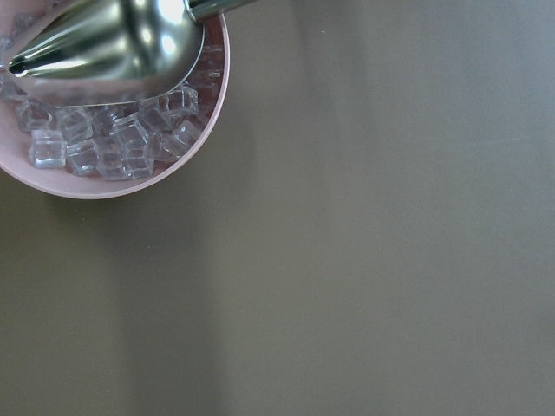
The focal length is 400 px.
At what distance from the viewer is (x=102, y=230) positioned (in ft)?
1.24

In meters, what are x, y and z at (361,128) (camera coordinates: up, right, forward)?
(0.073, 0.077, 0.374)

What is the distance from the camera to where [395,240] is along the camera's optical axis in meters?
0.38

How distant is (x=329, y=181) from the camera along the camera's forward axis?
37.5 cm

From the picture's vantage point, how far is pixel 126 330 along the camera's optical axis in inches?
14.93

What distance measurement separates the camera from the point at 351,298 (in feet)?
1.24

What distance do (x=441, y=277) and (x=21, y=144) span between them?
1.240ft

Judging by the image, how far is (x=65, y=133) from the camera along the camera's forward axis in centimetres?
31.7

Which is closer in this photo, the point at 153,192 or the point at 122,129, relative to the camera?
the point at 122,129

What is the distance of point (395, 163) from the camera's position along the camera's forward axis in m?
0.38

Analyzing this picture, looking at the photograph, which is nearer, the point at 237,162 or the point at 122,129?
the point at 122,129

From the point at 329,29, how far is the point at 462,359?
334 millimetres

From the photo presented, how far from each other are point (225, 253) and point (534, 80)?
0.33m

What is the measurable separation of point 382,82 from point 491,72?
0.332 ft

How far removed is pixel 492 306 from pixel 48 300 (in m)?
0.42

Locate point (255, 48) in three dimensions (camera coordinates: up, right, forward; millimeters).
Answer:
(147, -22, 374)

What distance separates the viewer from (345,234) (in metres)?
0.38

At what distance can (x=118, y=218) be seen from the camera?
1.238 feet

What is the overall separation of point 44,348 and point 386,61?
1.381ft

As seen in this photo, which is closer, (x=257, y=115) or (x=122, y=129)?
(x=122, y=129)

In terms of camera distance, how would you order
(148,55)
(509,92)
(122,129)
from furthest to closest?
(509,92) → (122,129) → (148,55)

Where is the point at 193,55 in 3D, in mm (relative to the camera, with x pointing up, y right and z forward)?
(106, -59, 281)

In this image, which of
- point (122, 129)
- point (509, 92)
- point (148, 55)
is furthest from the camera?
point (509, 92)
